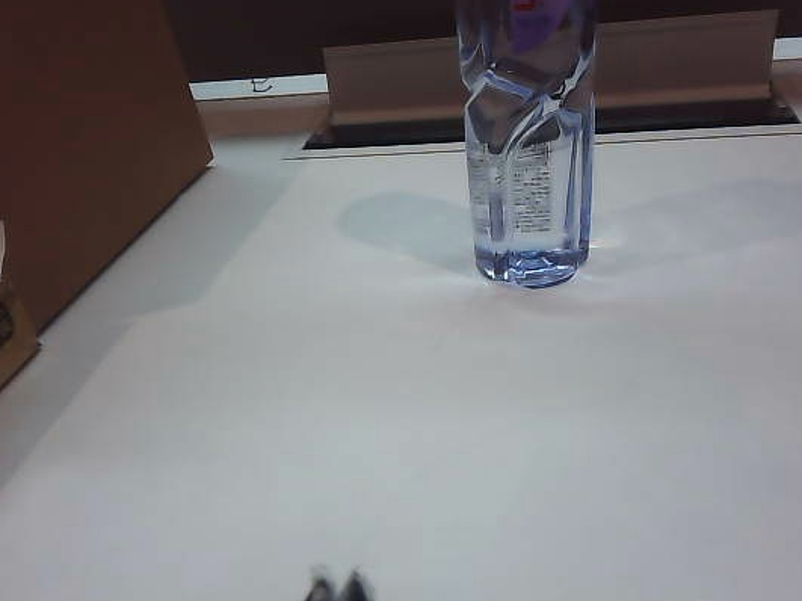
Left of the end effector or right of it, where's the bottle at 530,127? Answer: Right.
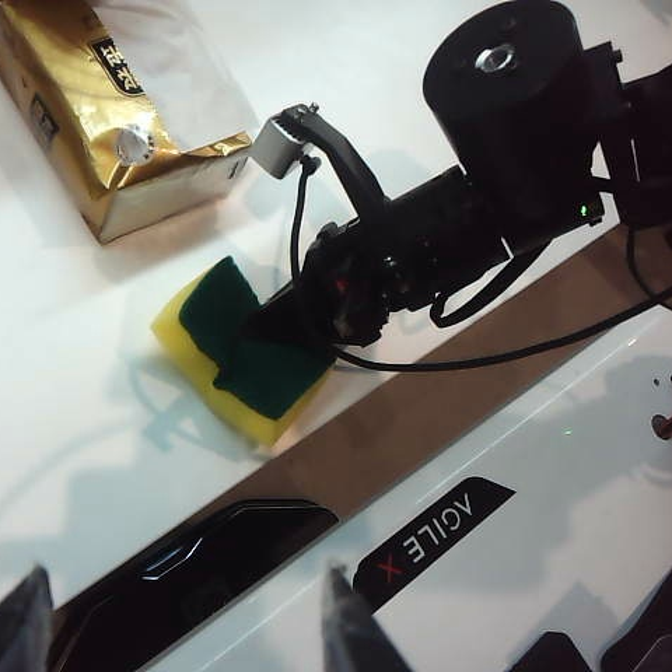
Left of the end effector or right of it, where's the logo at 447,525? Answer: Right.
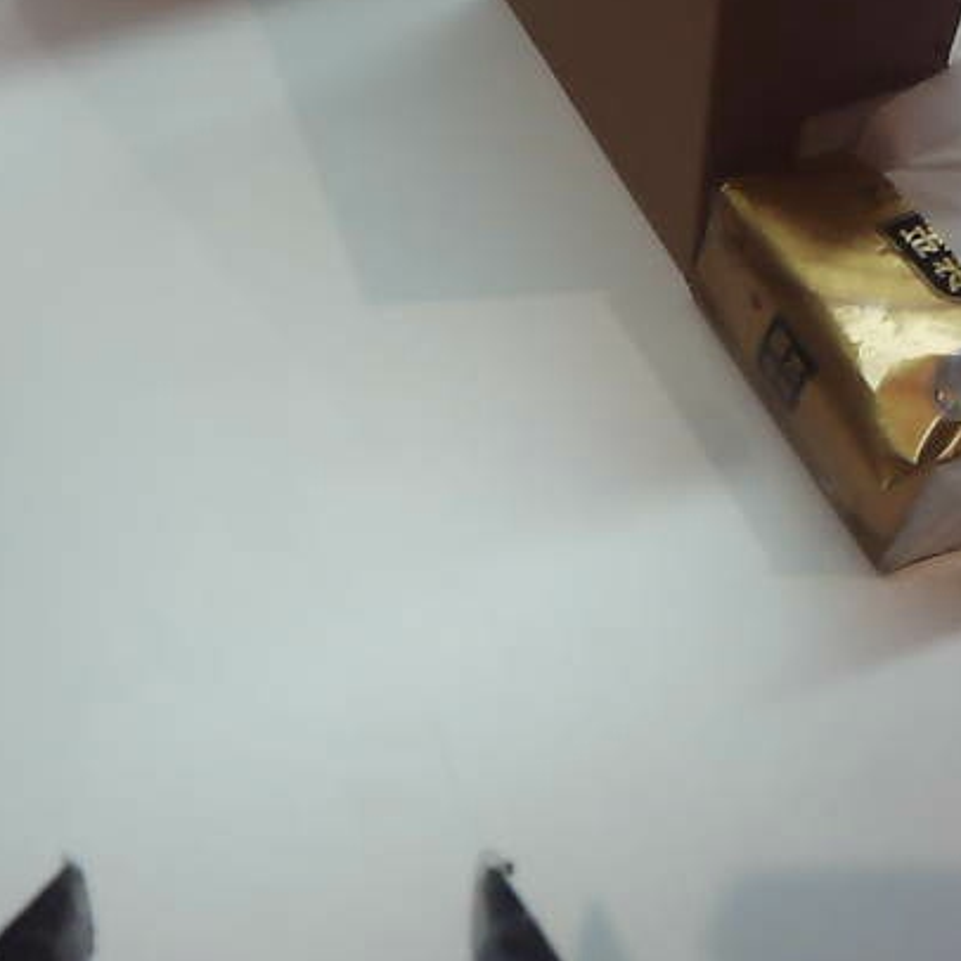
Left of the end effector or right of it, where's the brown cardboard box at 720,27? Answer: Right.
